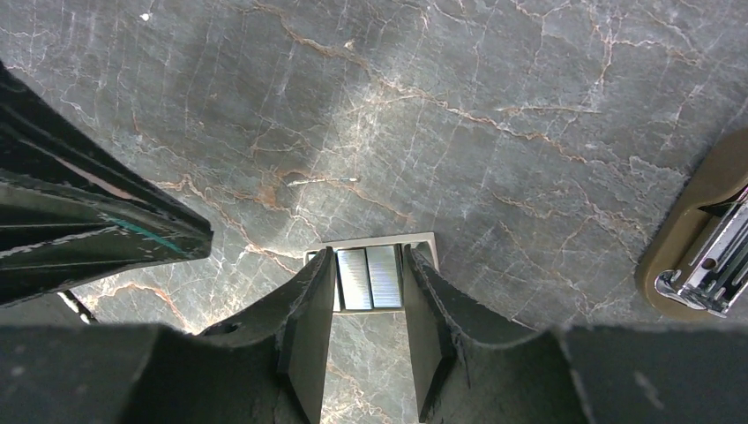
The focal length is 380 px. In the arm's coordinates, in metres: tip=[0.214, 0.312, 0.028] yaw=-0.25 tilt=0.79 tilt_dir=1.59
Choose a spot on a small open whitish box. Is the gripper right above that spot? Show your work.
Small open whitish box: pixel (374, 239)
Going straight down, the gripper lands at: (374, 250)
Error right in the picture ≈ -0.001 m
Error up in the picture ≈ 0.003 m
Picture right, in the arm's axes = (cos(yaw), sin(yaw)) = (cos(-0.25), sin(-0.25)) = (0.969, -0.247)
Picture up, in the arm's axes = (-sin(yaw), cos(yaw)) = (0.247, 0.969)
Move = error right × picture right + error up × picture up = -0.001 × (0.969, -0.247) + 0.003 × (0.247, 0.969) = (0.000, 0.003) m
Target = tip + move = (0.214, 0.312) + (0.000, 0.003) = (0.214, 0.315) m
Length of the move = √(0.000² + 0.003²) = 0.003 m
Lined up (within 0.02 m)? 0.003 < 0.02, so yes
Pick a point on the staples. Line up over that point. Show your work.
Staples: pixel (369, 276)
Going straight down, the gripper lands at: (374, 250)
Error right in the picture ≈ -0.002 m
Error up in the picture ≈ -0.012 m
Picture right, in the arm's axes = (cos(yaw), sin(yaw)) = (cos(-0.25), sin(-0.25)) = (0.969, -0.247)
Picture up, in the arm's axes = (-sin(yaw), cos(yaw)) = (0.247, 0.969)
Move = error right × picture right + error up × picture up = -0.002 × (0.969, -0.247) + (-0.012) × (0.247, 0.969) = (-0.005, -0.011) m
Target = tip + move = (0.214, 0.312) + (-0.005, -0.011) = (0.209, 0.301) m
Length of the move = √((-0.005)² + (-0.011)²) = 0.012 m
Lined up to begin with (within 0.02 m)? 0.012 < 0.02, so yes
